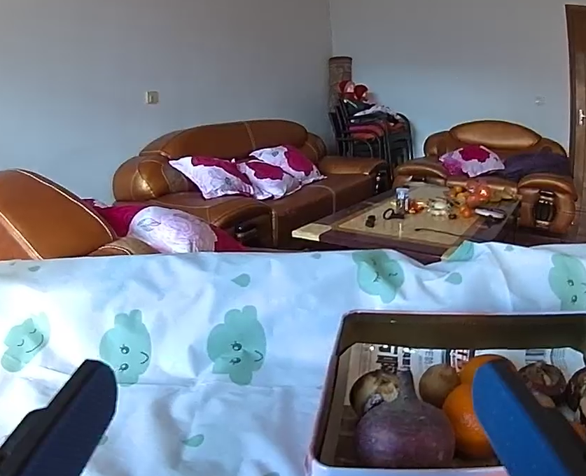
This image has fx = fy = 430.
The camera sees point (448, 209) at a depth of 199 centimeters.
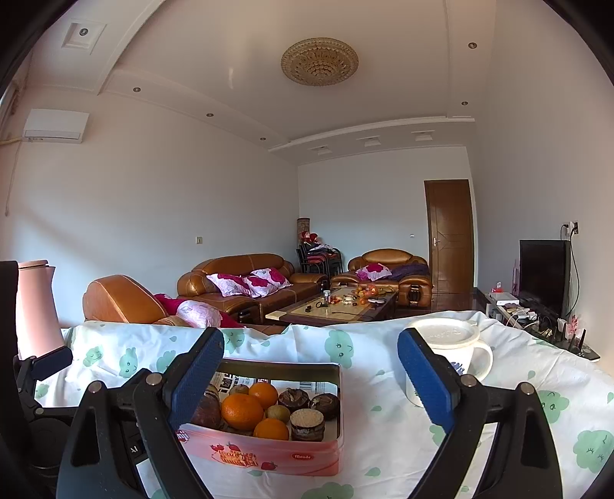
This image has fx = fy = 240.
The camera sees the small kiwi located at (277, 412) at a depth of 22 centimeters.
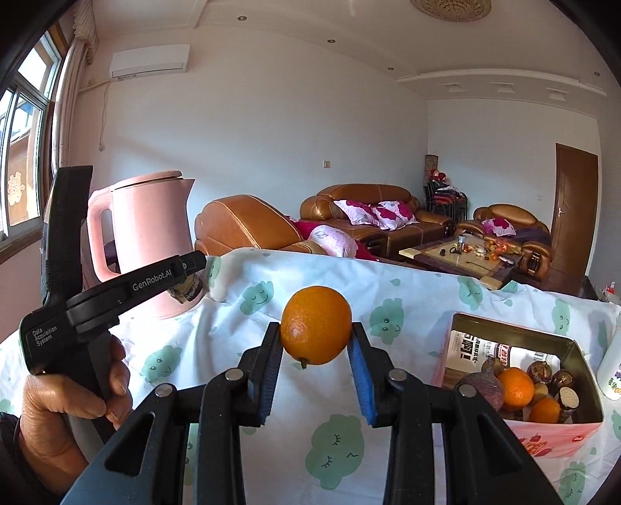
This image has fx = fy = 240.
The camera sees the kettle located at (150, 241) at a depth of 28 centimeters.
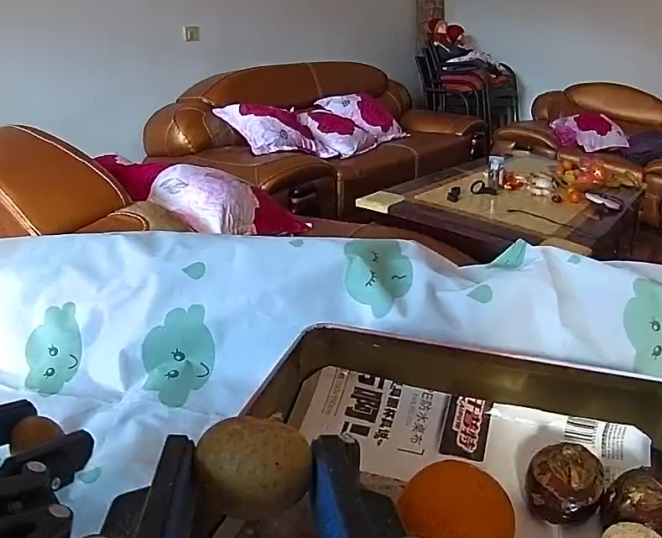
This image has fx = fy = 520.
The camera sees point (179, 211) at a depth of 131 centimeters.
